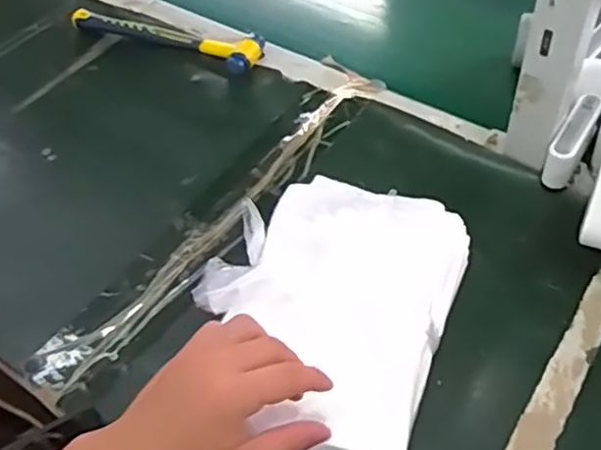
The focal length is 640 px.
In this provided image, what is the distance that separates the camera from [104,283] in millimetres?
564

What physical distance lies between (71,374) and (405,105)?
402mm

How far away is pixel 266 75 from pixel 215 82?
0.056 m

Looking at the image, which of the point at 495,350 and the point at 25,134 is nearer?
the point at 495,350

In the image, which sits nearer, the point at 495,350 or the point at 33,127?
the point at 495,350

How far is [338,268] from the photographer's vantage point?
479 millimetres

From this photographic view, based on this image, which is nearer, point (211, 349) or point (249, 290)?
point (211, 349)

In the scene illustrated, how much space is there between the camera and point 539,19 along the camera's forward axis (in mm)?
482

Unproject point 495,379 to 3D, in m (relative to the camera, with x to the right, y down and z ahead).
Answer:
(0.146, 0.116, 0.473)

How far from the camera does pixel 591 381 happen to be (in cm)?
46.5

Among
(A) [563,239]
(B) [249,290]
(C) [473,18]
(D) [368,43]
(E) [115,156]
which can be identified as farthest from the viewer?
(D) [368,43]

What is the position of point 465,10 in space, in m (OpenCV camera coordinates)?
(0.649, -0.844, 2.474)

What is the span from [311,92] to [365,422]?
0.388m

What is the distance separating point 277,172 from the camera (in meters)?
0.622

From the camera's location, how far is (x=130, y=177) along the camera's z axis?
2.113 feet

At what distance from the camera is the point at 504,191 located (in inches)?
22.55

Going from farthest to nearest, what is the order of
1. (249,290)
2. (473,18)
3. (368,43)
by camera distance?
(368,43)
(473,18)
(249,290)

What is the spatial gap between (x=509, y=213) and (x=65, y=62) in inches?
21.16

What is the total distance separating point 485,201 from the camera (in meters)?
0.563

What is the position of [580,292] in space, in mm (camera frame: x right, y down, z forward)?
(229, 55, 511)

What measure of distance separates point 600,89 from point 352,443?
16.42 inches

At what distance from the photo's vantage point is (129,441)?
1.199 feet

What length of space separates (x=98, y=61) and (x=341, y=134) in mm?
324
